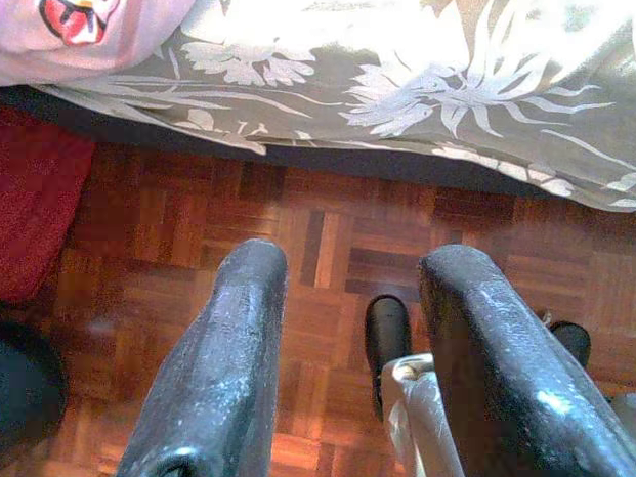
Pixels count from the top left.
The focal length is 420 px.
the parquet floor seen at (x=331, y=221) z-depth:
0.696 m.
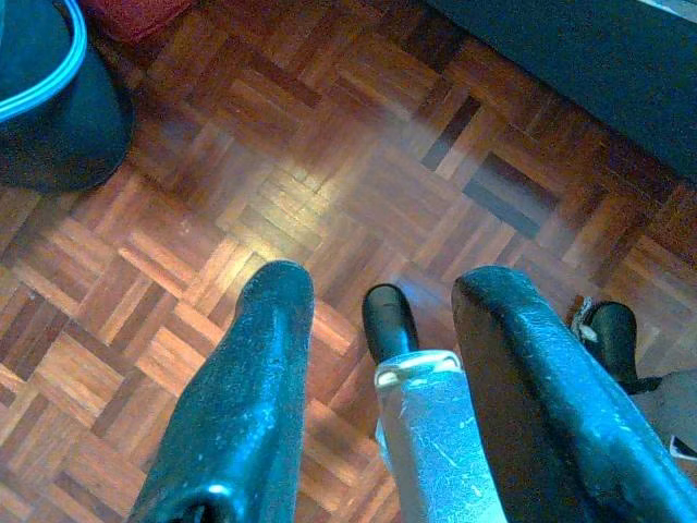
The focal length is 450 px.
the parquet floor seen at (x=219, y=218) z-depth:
0.672 m.
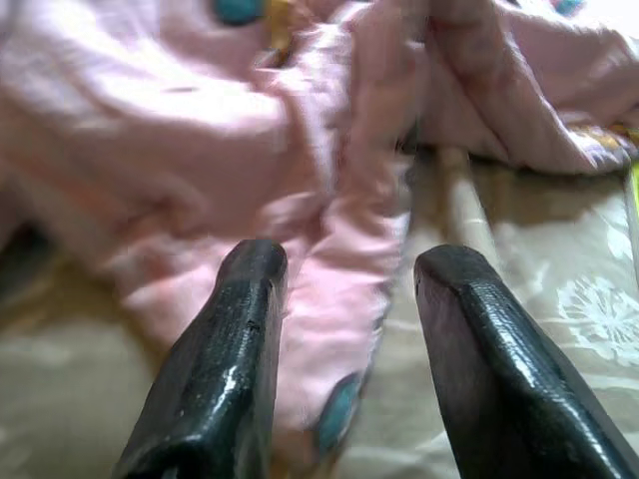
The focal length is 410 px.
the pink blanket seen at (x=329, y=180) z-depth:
0.226 m.
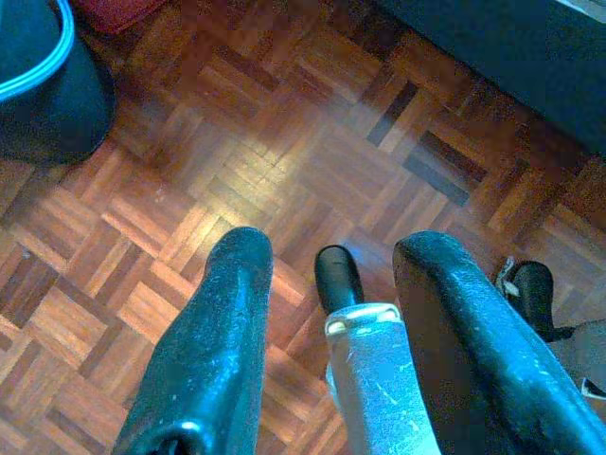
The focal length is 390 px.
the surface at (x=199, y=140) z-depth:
0.671 m.
